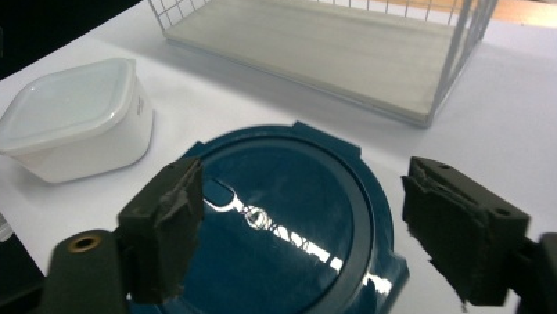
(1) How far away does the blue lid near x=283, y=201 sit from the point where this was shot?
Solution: 17.2 cm
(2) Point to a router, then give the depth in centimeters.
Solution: Not found
